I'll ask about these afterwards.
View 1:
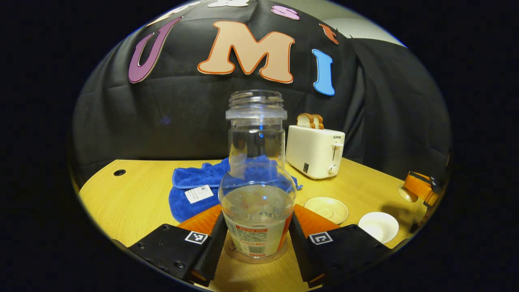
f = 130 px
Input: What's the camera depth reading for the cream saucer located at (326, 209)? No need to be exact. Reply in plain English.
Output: It's roughly 19 centimetres from the lens.
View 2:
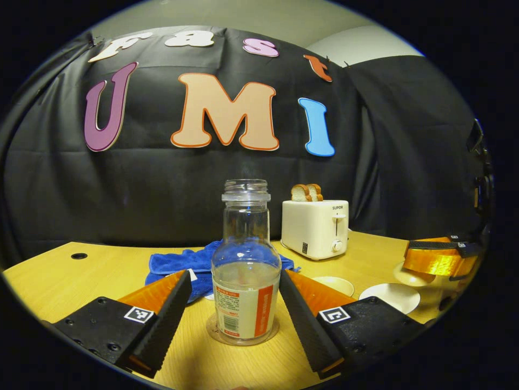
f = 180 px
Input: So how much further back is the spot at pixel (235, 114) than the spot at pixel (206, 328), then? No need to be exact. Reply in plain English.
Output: 34 centimetres.
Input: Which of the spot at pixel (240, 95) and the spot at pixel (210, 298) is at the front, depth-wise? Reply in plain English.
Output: The closer one is the spot at pixel (210, 298).
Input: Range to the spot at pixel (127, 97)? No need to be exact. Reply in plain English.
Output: Depth: 34 centimetres.
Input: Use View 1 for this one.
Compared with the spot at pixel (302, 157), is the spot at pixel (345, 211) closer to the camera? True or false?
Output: true
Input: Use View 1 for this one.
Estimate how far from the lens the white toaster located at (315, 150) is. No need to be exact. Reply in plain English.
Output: Roughly 32 centimetres.
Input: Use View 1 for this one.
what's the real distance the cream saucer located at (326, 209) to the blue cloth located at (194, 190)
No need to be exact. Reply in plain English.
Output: Roughly 25 centimetres in a straight line.
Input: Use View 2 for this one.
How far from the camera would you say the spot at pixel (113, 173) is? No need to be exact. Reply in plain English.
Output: I'd say 35 centimetres.
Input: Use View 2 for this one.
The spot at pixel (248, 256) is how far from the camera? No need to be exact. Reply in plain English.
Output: Around 12 centimetres.
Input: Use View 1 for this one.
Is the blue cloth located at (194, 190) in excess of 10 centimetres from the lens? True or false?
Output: true
